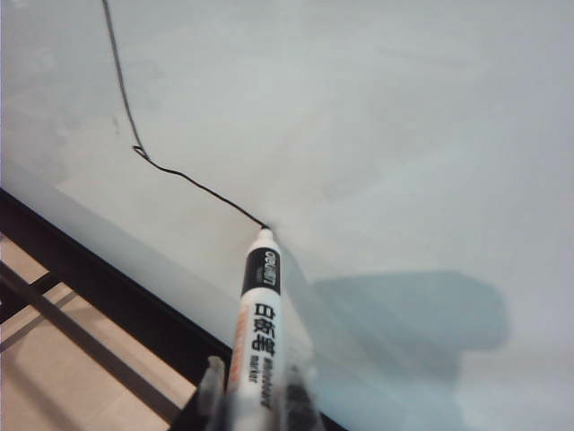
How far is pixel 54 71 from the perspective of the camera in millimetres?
247

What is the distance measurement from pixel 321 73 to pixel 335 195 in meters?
0.047

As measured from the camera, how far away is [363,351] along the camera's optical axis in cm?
21.2

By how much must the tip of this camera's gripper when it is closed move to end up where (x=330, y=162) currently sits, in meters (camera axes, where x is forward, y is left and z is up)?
(0.056, -0.023, 0.057)

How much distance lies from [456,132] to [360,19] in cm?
4.2

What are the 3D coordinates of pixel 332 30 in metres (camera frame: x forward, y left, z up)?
(0.123, -0.012, 0.055)

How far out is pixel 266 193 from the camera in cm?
18.6

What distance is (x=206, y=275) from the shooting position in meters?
0.272

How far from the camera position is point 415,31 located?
0.108m

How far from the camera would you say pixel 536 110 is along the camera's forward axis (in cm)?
10.2

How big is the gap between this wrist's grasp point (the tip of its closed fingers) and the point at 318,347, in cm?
15.0

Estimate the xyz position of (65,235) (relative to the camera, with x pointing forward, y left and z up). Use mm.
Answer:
(433, 239, -23)

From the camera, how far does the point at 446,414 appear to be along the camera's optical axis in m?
0.200

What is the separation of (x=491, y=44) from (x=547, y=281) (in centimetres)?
7.4

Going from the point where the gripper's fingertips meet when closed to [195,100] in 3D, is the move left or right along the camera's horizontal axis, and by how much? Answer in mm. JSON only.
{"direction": "left", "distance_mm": 33}

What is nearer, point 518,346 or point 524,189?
point 524,189

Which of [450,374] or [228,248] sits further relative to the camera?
[228,248]

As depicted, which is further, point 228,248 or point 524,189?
point 228,248

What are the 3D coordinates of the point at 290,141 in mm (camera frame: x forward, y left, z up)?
(159, 1, 28)

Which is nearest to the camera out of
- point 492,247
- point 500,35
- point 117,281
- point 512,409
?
point 500,35

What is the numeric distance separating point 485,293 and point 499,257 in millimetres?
18

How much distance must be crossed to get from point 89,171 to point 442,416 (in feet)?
0.899

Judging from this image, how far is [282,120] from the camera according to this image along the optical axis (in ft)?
0.511

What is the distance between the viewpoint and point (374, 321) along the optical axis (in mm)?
192

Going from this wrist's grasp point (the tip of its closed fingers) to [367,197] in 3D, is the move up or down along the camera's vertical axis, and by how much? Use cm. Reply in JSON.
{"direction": "up", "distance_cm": 4.3}

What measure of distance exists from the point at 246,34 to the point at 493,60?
3.23 inches

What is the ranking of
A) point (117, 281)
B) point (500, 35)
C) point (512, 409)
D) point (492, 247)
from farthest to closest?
1. point (117, 281)
2. point (512, 409)
3. point (492, 247)
4. point (500, 35)
